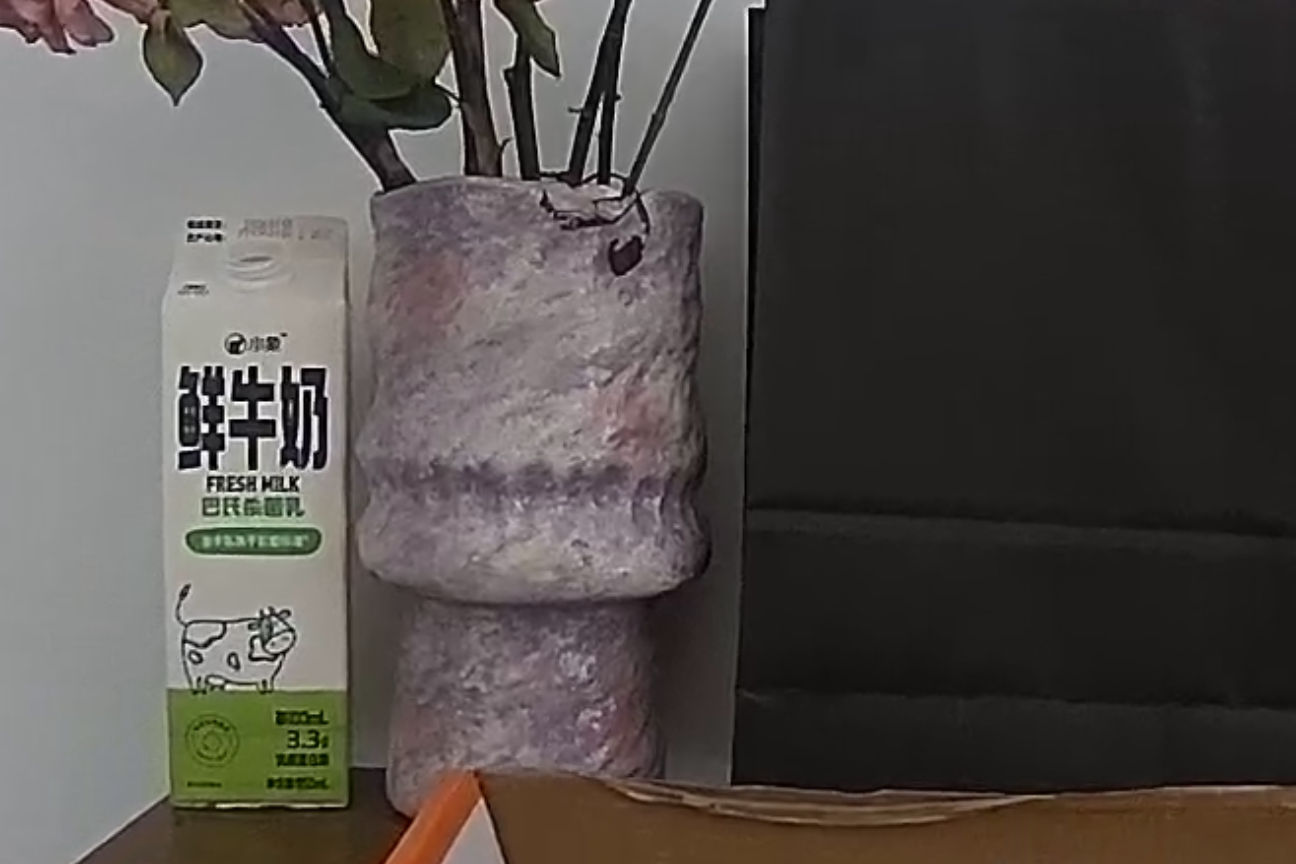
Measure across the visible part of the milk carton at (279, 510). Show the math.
Real span ≈ 7.1 cm
Edge pixels: (163, 511), (346, 510)
Apparent span = √((346 − 163)² + (511 − 510)²) = 183 px
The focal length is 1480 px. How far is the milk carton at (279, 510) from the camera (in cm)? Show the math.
Distance from the camera = focal length × real span / apparent span = 1480 × 7.1 / 183 = 57.4 cm
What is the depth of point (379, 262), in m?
0.54
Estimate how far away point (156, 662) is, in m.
0.68
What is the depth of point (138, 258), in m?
0.66
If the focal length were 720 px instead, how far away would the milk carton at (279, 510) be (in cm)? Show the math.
Distance from the camera = focal length × real span / apparent span = 720 × 7.1 / 183 = 27.9 cm
